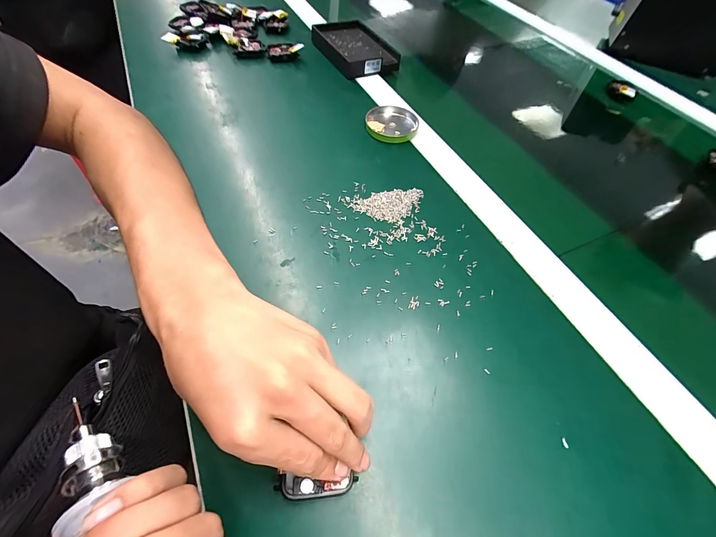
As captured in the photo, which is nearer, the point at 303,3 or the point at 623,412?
the point at 623,412

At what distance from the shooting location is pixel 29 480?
8.85 inches

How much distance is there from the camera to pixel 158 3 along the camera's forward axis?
814 millimetres

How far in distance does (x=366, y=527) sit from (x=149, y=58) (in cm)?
118.3

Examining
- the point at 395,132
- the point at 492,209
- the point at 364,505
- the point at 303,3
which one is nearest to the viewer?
the point at 364,505

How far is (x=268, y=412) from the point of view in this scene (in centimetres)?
13.9

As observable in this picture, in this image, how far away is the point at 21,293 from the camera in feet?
0.864

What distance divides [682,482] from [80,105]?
0.506 metres

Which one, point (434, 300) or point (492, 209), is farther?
point (492, 209)

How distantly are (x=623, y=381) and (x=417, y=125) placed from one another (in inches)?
13.11

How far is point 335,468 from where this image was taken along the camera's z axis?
182mm

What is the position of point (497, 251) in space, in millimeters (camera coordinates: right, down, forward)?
(133, -16, 300)

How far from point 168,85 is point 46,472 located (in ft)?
3.299

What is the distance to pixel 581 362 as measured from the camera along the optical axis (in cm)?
24.1

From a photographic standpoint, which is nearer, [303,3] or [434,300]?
[434,300]

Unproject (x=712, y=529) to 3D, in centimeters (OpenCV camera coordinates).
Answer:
(21.5, 15.8, 19.1)

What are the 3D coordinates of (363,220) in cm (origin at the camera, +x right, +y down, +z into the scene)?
(0.5, -4.8, 31.1)

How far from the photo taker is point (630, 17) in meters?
0.529

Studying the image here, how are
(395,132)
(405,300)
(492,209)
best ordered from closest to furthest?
1. (405,300)
2. (492,209)
3. (395,132)

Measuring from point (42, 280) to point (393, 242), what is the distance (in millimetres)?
317

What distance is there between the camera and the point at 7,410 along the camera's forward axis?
229 mm

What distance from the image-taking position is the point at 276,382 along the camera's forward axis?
137 millimetres

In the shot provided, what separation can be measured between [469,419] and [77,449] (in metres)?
0.231
